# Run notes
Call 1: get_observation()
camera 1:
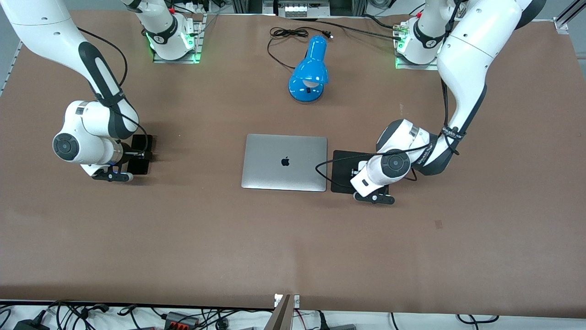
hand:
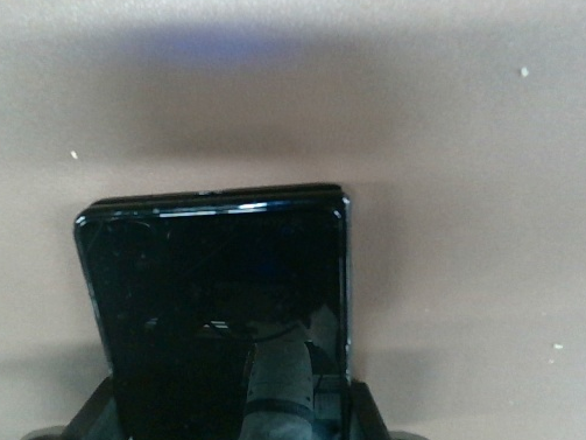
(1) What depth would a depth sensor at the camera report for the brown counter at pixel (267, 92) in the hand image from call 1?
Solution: Roughly 11.2 cm
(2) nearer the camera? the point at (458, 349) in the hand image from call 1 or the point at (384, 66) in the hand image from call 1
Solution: The point at (384, 66) in the hand image from call 1
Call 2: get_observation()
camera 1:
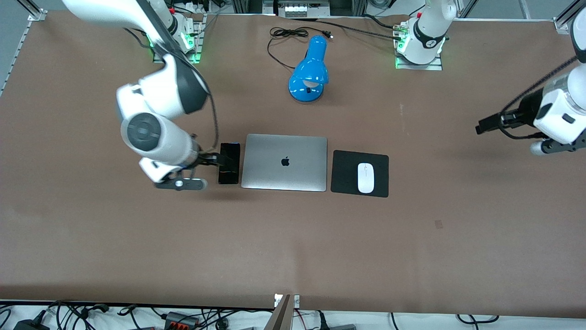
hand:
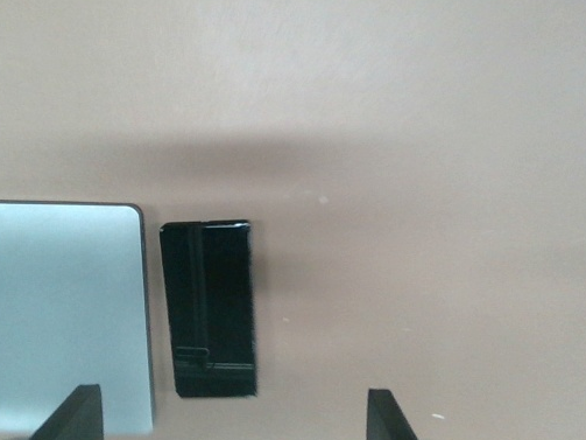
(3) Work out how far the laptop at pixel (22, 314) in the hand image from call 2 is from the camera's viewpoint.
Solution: Roughly 35.5 cm
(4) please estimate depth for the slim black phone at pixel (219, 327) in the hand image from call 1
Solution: Roughly 12.6 cm
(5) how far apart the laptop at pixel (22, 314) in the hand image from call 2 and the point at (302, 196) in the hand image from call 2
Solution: Roughly 24.8 cm
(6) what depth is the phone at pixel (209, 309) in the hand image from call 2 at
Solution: Roughly 36.7 cm
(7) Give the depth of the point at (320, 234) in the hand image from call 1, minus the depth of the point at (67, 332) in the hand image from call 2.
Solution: -24.4 cm
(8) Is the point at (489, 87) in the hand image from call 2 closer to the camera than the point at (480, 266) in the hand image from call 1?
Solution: No
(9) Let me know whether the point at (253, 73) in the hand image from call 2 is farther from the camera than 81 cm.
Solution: No
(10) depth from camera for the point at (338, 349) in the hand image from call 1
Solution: Roughly 12.9 cm
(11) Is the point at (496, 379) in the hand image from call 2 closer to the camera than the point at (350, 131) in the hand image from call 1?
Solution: No
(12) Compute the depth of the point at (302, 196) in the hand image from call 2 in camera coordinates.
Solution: Roughly 35.4 cm
